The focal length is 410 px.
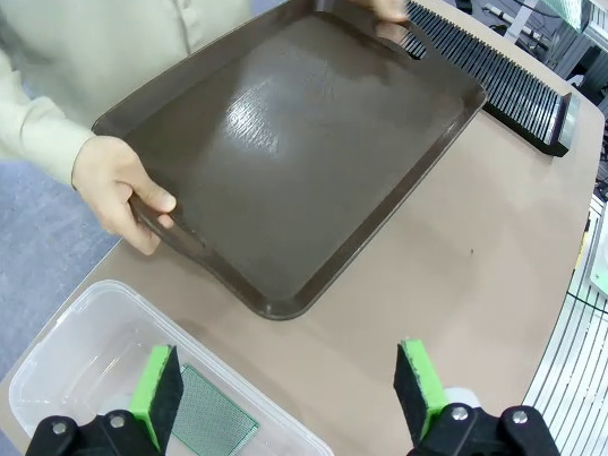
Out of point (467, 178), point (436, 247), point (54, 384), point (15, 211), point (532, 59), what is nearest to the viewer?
point (54, 384)

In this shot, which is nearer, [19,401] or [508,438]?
[508,438]

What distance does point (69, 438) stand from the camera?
3.54 inches

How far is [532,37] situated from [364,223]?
2.569m

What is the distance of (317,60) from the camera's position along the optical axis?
1.737 feet

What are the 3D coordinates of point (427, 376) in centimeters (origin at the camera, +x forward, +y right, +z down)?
(12.8, 4.2, 5.0)

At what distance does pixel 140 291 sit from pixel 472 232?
0.484m

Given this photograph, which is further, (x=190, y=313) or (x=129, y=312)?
(x=190, y=313)

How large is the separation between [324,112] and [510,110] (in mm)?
414

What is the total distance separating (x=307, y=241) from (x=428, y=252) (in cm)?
22.7

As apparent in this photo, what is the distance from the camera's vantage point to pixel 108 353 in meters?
0.457

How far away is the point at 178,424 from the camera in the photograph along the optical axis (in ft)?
1.430

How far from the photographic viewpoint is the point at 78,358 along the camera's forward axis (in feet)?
1.408

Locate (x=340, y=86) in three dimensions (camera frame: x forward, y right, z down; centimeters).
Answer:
(51.1, 4.8, -18.4)

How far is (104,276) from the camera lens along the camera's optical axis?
1.640ft

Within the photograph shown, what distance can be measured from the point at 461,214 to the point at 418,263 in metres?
0.115

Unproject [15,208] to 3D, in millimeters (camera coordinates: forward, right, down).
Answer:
(1372, -1171, -78)

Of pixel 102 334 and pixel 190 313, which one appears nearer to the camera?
pixel 102 334

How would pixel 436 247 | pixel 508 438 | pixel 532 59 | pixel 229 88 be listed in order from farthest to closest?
1. pixel 532 59
2. pixel 436 247
3. pixel 229 88
4. pixel 508 438

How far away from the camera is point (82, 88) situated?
471 mm

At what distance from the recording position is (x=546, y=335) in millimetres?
538

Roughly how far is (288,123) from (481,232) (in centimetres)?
34.0

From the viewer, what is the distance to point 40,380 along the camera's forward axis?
0.372m
